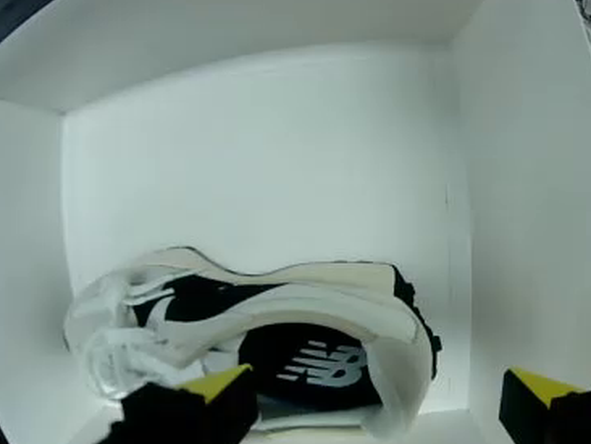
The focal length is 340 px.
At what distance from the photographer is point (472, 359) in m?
0.217

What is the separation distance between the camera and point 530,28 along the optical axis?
11.0 centimetres

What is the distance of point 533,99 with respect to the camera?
12.2 centimetres

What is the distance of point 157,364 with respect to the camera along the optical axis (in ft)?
0.526

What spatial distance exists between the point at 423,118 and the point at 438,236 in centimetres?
8.5

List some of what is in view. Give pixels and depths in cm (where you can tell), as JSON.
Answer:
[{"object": "shoe", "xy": [272, 335]}, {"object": "white box", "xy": [528, 197], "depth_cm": 13.9}]

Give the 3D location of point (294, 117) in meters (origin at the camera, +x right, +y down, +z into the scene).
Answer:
(-0.003, -0.075, 0.238)

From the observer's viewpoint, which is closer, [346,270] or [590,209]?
[590,209]

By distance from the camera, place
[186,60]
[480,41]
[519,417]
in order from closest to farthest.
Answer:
[519,417] < [480,41] < [186,60]

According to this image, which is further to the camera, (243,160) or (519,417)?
(243,160)

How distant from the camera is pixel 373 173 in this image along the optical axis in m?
0.229

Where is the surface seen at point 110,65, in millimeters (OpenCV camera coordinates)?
(-148, -119, 212)

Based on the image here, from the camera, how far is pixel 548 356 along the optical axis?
0.118 meters

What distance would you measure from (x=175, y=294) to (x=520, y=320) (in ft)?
0.668

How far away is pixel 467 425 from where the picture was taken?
20.0 cm

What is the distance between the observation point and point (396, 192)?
227 mm

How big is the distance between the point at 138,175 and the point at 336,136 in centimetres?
16.6

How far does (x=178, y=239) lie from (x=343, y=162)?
140 millimetres
